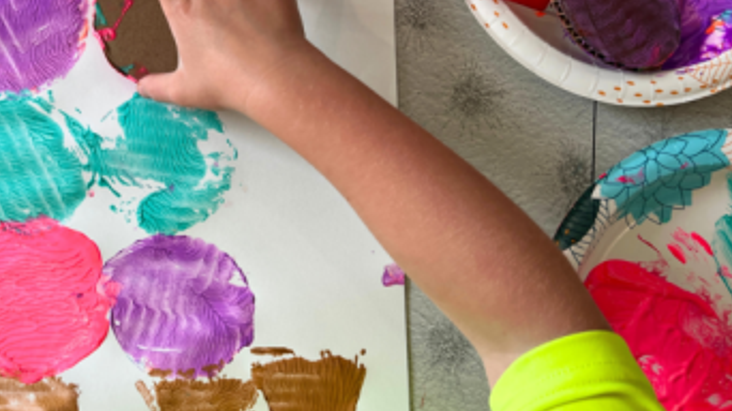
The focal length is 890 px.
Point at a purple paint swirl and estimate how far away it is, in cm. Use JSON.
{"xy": [180, 305], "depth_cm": 49.5}
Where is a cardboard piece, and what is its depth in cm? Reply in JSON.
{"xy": [138, 20], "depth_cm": 50.1}
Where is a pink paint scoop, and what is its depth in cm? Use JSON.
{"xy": [31, 298], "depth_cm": 49.5}
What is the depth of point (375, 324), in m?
0.498
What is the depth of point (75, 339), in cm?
49.4
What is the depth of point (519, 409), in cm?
40.3
